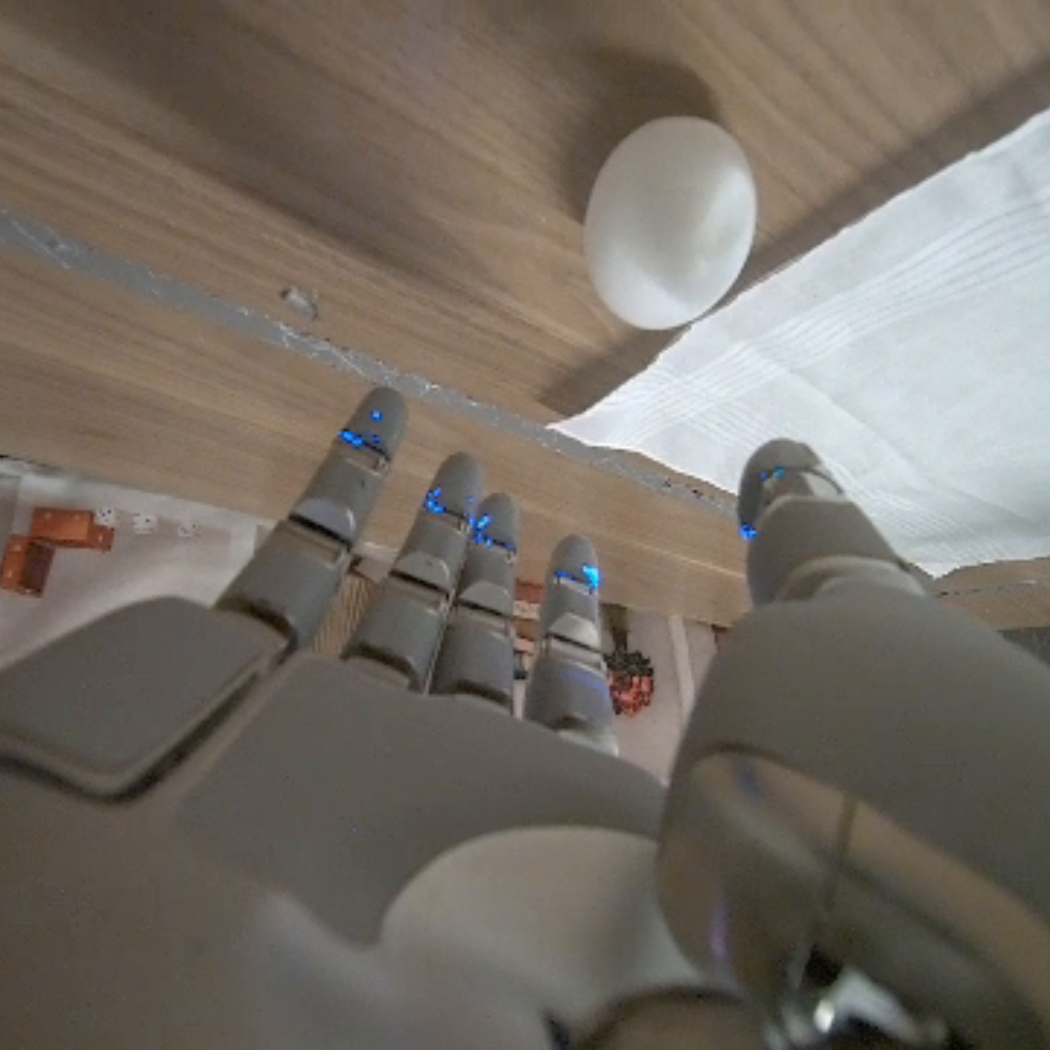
The egg @ column 669, row 217 has a depth from the camera of 6 inches.
